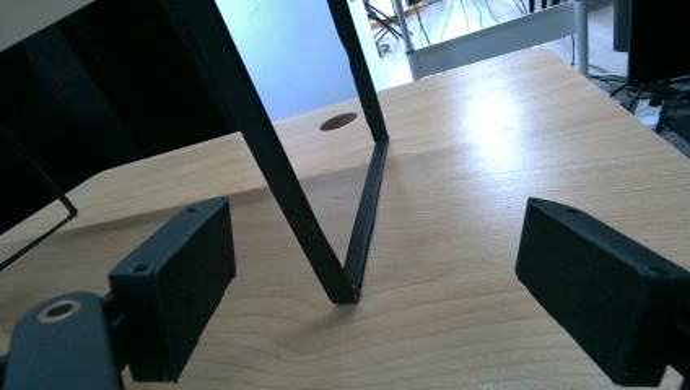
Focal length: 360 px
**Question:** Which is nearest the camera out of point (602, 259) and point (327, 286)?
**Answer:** Point (602, 259).

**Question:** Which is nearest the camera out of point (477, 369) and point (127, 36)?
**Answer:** Point (477, 369).

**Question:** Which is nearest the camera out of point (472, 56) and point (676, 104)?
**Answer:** Point (676, 104).

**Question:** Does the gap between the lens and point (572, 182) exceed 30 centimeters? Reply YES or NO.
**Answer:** NO.

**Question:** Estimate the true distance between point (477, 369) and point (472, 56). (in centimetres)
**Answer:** 177.9 centimeters.

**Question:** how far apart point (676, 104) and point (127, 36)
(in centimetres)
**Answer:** 216.5 centimeters.

